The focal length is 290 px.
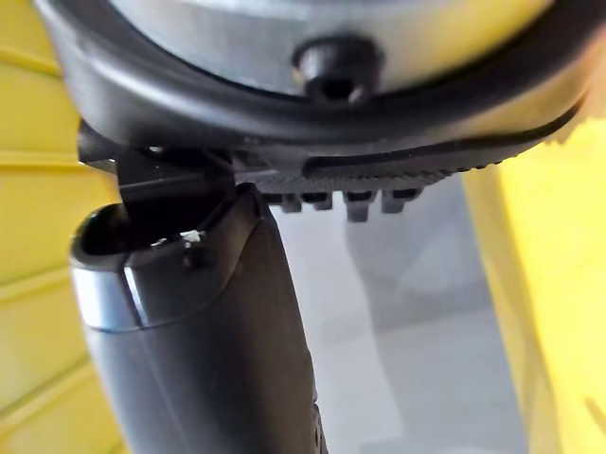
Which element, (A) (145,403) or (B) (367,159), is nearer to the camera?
(A) (145,403)

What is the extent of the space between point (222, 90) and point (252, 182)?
0.093 ft

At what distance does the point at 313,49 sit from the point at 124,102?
36mm

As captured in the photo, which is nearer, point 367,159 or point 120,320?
point 120,320

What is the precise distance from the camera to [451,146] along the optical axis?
64 millimetres

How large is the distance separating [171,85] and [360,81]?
3.3 cm

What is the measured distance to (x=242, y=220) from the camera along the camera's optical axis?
56 millimetres

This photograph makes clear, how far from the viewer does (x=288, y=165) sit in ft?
0.221

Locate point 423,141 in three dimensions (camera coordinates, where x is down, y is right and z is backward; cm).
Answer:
(-1.8, 2.3, -5.7)

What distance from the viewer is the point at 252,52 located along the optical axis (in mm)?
49

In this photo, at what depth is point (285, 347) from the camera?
2.31 inches

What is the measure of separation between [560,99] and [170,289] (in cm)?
7.5

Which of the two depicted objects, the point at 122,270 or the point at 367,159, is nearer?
the point at 122,270

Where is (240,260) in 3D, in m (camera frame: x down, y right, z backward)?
(0.005, -0.012, -0.050)

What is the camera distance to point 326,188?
8.7 cm

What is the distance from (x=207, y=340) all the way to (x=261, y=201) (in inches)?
1.42

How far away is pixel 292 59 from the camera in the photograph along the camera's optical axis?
0.164ft

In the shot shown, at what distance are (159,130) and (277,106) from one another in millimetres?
23

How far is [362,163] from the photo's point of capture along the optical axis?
0.069m

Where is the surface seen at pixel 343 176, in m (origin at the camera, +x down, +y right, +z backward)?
(-0.014, 0.009, -0.074)

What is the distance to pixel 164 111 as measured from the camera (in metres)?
0.051
